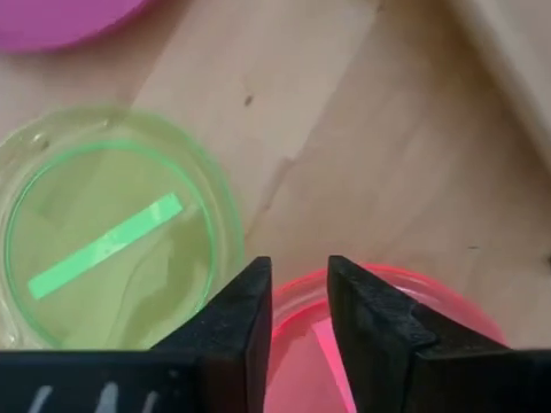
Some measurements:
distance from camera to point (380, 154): 7.5 in.
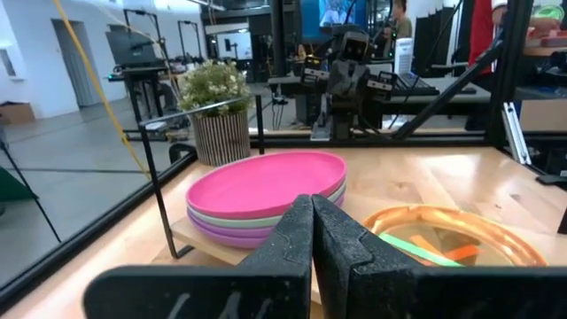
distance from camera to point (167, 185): 23.2 in.
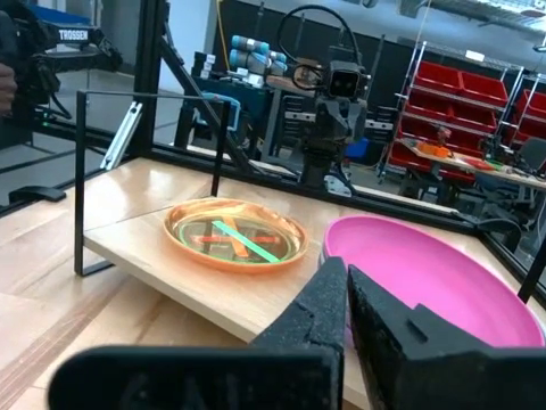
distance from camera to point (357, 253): 14.5 in.
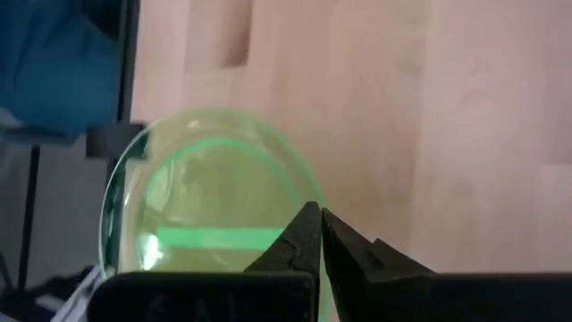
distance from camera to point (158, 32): 8.4 in.
